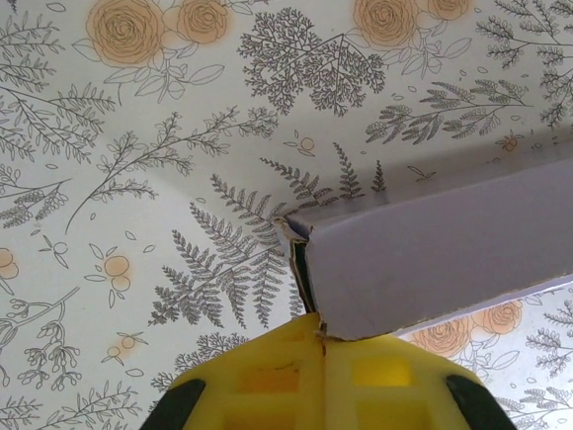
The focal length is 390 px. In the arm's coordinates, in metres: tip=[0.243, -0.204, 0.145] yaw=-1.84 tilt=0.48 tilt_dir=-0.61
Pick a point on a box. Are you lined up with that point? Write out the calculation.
Box: pixel (474, 242)
Spot straight below the gripper: (284, 253)
Error right in the image ≈ 0.034 m
Error up in the image ≈ 0.022 m
Image right, in the arm's axes = (cos(yaw), sin(yaw)) = (cos(-1.84), sin(-1.84)) = (-0.266, -0.964)
Image up, in the arm's axes = (-sin(yaw), cos(yaw)) = (0.964, -0.266)
Move = error right · image right + error up · image up = 0.034 · (-0.266, -0.964) + 0.022 · (0.964, -0.266) = (0.012, -0.039) m
New position = tip + move = (0.243, -0.204) + (0.012, -0.039) = (0.255, -0.243) m
Length of the move = √(0.012² + (-0.039)²) = 0.041 m
Lined up (within 0.02 m)? 0.041 ≥ 0.02, so no
